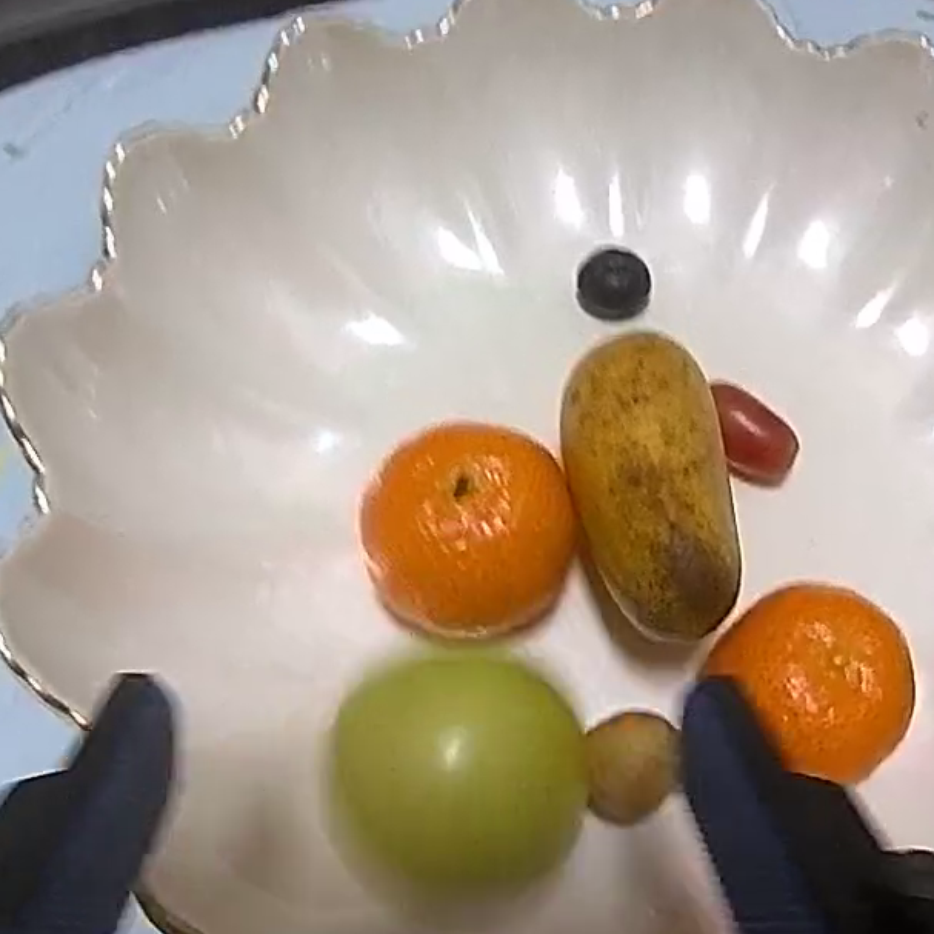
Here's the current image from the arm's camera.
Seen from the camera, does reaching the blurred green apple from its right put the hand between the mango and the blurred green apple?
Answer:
yes
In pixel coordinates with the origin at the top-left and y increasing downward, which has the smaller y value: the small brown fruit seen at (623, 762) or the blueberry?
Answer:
the blueberry
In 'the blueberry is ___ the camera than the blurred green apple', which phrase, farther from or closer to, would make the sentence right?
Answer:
farther from
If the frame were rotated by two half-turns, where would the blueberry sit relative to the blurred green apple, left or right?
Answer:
right
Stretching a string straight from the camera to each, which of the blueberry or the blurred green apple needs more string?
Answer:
the blueberry
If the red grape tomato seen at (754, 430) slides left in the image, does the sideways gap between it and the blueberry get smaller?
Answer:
yes
